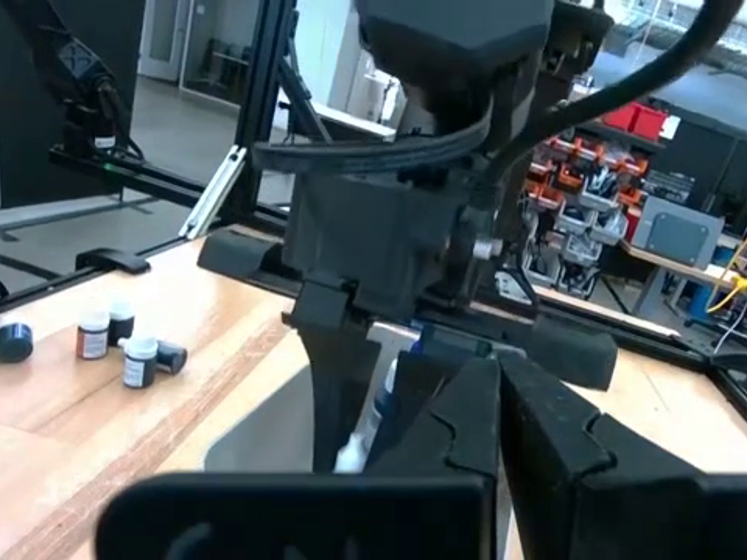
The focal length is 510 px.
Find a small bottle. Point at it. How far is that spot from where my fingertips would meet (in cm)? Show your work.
Where the fingertips would meet: at (496, 368), depth ≈ 10.9 cm
Small bottle: at (94, 325), depth ≈ 35.1 cm
Forward = object depth - fingertip depth = 35.1 - 10.9 = 24.2 cm
Right of the fingertips ≈ -25.9 cm
Down from the fingertips ≈ 1.2 cm
Distance = sqrt(forward^2 + right^2 + down^2) = sqrt(24.2^2 + (-25.9)^2 + 1.2^2) = 35.5 cm
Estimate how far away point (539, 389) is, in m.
0.084
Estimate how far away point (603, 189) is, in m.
2.195
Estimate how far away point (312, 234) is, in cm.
16.3
